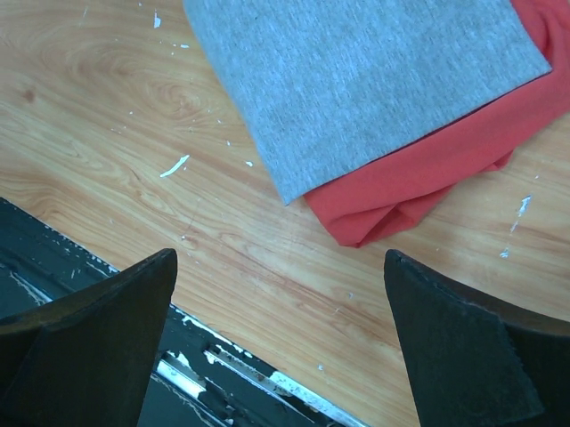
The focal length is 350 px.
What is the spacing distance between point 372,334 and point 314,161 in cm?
12.7

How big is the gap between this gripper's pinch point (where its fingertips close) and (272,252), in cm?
12.0

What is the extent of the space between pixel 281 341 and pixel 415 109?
0.187m

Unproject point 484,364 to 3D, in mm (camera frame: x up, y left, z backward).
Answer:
(-34, -45, -76)

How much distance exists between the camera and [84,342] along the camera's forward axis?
81 millimetres

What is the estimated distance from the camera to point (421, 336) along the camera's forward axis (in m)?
0.110

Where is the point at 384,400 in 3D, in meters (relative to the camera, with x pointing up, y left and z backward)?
(-0.131, -0.070, -0.237)

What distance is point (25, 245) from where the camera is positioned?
36.1 cm

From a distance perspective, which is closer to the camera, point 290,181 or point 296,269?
point 290,181

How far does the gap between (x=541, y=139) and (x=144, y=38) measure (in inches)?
12.85

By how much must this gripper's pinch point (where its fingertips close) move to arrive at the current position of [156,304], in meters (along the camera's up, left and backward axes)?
(-0.014, 0.039, 0.024)

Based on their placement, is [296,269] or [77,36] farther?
[77,36]

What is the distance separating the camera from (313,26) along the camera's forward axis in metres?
0.221

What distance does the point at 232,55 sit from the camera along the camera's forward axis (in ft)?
0.818

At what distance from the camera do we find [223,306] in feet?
0.922

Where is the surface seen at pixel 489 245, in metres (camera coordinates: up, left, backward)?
(-0.022, -0.132, -0.219)

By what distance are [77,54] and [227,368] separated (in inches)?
13.22

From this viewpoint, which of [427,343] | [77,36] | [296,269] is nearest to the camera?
[427,343]

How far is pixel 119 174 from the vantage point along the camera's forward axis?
32.2cm

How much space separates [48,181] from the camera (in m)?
0.354

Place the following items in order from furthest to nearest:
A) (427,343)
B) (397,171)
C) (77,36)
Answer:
(77,36) > (397,171) > (427,343)

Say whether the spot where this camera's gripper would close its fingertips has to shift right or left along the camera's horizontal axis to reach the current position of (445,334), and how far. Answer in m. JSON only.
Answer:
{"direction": "right", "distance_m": 0.051}

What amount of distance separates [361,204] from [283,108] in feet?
0.272

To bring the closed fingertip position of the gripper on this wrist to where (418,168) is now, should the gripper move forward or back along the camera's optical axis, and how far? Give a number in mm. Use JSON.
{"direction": "forward", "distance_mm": 55}

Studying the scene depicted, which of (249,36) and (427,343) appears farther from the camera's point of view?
(249,36)

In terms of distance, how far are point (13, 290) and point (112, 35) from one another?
28.0cm

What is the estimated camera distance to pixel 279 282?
0.266 m
